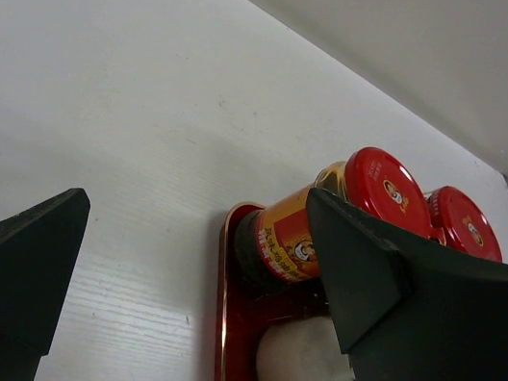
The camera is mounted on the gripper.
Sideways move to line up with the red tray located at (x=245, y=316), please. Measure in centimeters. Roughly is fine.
3 right
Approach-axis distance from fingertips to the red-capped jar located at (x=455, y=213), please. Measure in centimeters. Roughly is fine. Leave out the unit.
4
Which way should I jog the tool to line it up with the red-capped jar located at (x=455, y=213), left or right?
right
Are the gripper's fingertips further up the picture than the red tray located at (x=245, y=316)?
yes
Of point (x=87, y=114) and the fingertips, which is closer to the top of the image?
point (x=87, y=114)
